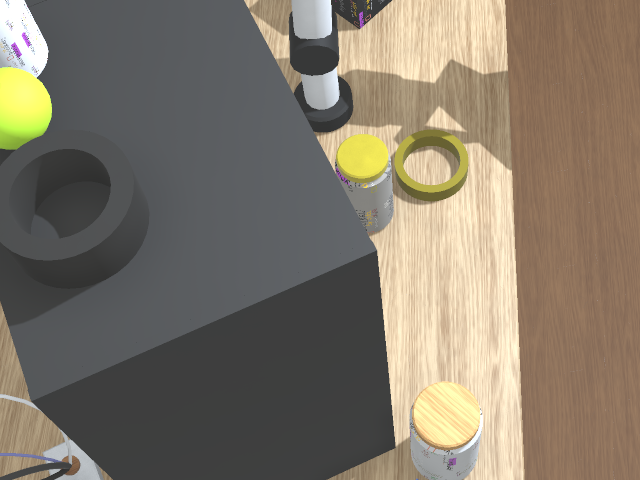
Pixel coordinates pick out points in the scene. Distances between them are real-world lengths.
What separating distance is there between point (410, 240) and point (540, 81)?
1035mm

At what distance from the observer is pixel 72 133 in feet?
2.577

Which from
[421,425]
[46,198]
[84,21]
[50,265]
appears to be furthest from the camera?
[421,425]

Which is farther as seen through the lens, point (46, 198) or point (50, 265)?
point (46, 198)

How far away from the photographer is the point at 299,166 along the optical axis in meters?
0.810

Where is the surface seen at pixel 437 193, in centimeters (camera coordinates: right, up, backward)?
(15.3, 6.1, -136.0)

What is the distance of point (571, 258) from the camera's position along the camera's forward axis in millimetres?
2062

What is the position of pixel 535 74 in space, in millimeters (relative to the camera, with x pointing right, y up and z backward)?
(469, 360, -2270)

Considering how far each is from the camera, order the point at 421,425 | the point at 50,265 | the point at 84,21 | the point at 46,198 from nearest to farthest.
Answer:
the point at 50,265 → the point at 46,198 → the point at 84,21 → the point at 421,425

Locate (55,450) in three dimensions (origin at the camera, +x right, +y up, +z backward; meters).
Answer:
(-0.314, -0.250, -1.239)

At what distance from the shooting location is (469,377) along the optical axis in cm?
126.2

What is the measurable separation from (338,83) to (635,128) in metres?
0.983

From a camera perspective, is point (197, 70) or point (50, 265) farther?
point (197, 70)

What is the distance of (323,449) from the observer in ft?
3.670

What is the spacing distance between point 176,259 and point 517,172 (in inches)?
58.34

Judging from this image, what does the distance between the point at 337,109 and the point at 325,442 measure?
19.79 inches

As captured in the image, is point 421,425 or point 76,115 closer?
point 76,115

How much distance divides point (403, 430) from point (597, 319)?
877 mm

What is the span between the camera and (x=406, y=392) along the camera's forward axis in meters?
1.261

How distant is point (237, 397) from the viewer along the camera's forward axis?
89.5 cm

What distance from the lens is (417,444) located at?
3.654ft

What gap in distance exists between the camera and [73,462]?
1225 millimetres

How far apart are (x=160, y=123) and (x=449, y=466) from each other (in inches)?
20.59
